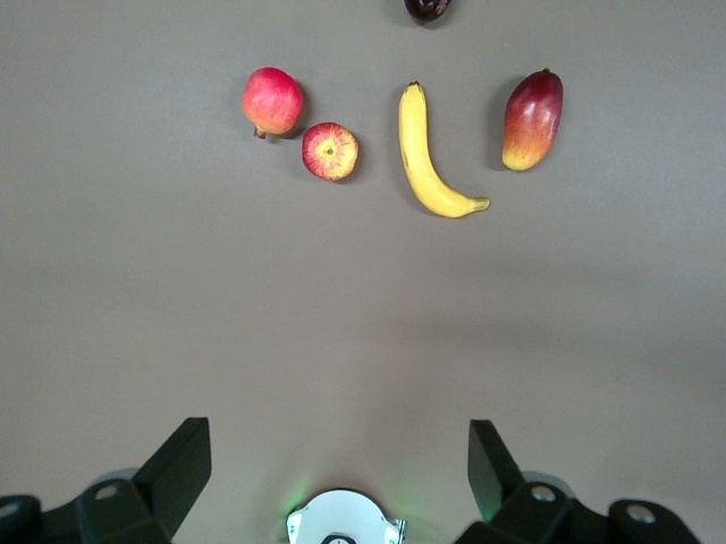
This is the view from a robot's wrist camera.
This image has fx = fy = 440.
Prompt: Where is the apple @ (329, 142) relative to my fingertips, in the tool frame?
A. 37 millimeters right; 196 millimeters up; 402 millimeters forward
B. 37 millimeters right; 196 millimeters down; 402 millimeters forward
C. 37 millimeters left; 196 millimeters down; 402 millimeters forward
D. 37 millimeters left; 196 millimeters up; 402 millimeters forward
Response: D.

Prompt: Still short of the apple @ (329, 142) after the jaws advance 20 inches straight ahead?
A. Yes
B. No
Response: B.

